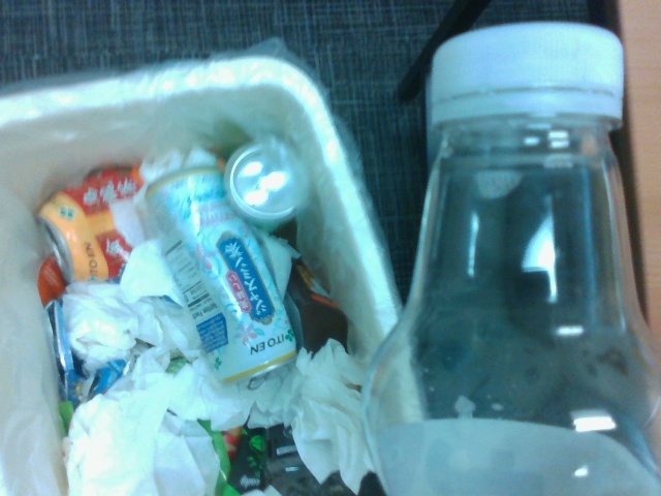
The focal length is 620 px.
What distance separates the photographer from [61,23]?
2.783 feet

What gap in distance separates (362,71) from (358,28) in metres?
0.06

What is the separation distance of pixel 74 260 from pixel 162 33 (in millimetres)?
560

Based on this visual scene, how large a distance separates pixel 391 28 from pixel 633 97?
0.64 m

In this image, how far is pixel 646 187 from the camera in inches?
12.03

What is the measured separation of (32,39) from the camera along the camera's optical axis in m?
0.84

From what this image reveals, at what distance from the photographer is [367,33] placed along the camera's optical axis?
898 mm

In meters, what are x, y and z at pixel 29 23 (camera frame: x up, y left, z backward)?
(0.292, 0.403, -0.843)

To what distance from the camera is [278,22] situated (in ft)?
2.90

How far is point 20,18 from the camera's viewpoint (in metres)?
0.84

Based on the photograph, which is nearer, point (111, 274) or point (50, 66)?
point (111, 274)

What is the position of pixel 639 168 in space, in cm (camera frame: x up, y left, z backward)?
(3.5, -14.9, -30.6)

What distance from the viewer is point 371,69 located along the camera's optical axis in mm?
893

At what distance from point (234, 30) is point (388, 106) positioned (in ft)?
0.79

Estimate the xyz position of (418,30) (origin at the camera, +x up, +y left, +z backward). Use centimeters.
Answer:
(30.6, -12.5, -90.9)

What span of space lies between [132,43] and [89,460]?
0.65m

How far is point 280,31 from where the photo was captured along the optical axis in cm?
88.3

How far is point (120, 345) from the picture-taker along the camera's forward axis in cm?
39.8

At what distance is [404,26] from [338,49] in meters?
0.10
